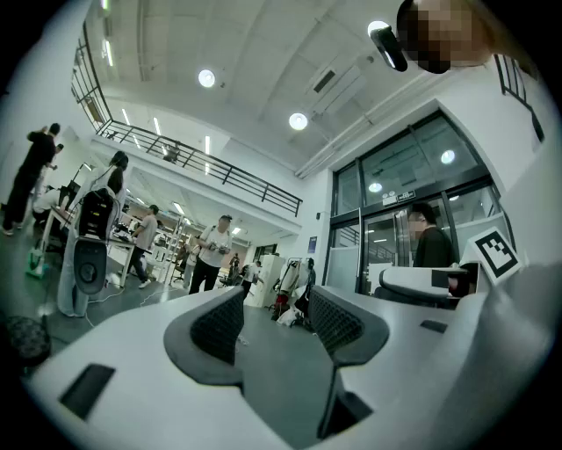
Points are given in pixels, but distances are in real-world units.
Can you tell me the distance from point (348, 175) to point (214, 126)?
4.979m

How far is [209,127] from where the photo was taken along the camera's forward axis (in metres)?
3.759

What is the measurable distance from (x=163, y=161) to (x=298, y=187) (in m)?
4.672

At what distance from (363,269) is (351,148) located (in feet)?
11.262

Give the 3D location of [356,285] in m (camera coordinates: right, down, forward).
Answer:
(1.575, 1.284, 2.369)

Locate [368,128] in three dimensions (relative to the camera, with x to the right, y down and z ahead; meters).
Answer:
(2.477, -2.665, 2.864)

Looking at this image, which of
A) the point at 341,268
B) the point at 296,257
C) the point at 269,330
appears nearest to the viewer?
the point at 269,330

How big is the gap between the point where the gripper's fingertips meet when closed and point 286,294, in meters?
3.717

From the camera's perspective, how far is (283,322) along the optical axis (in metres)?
2.627

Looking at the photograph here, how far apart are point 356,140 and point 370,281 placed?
12.790 feet

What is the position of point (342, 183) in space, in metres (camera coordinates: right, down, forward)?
(2.093, -1.357, 4.180)

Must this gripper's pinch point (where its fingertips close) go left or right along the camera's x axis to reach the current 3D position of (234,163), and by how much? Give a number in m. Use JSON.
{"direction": "left", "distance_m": 1.556}

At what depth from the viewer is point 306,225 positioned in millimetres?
4408

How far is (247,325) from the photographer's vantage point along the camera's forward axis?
2.125 metres

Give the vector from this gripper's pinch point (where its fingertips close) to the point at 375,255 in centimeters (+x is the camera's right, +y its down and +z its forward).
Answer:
(192.0, 60.4, 221.4)

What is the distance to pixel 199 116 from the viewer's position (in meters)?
3.482

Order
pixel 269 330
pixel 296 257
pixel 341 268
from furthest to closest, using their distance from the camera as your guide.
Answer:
pixel 296 257 → pixel 341 268 → pixel 269 330

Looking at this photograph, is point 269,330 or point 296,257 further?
point 296,257

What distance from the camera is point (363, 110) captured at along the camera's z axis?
2.701 meters

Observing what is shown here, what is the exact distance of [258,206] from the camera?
396.8 centimetres

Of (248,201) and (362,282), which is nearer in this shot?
(362,282)

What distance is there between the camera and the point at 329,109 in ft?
9.936

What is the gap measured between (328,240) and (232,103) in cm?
542.2

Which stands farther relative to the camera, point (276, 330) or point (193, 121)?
point (193, 121)

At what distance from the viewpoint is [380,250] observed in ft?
7.373

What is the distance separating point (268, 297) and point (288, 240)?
220.9 cm

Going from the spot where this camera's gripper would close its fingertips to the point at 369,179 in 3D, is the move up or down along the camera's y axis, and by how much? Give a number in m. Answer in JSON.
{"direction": "up", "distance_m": 1.248}
